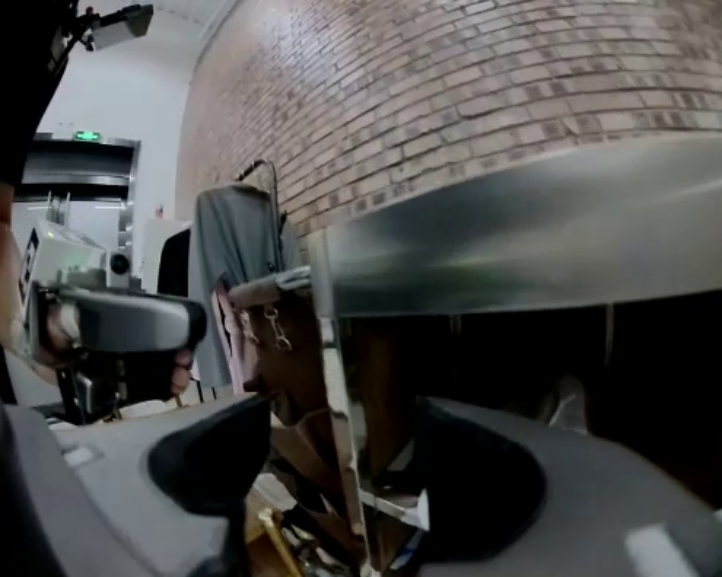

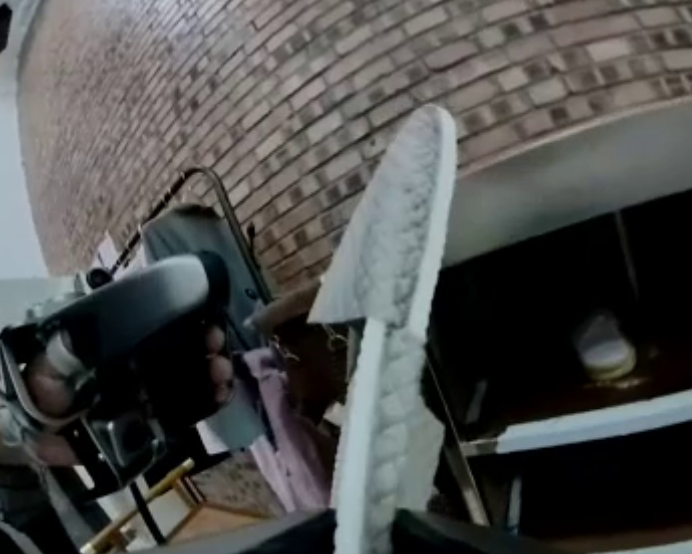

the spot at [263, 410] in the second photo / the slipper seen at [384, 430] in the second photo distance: 0.64 meters
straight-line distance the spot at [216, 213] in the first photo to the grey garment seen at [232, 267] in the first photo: 0.16 meters
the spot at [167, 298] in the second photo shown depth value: 0.12 meters
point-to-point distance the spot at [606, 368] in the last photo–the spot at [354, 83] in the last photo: 0.87 meters
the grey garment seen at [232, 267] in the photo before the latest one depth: 0.56 meters
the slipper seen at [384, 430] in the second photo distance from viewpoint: 0.08 meters
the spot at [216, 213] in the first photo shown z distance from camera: 0.52 meters
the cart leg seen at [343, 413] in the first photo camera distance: 0.20 meters
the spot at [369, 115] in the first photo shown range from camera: 0.66 meters
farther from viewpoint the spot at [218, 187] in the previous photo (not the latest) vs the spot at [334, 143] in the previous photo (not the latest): the spot at [334, 143] in the previous photo (not the latest)
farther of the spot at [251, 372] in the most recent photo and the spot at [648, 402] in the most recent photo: the spot at [251, 372] in the most recent photo
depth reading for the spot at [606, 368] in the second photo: 0.32 meters
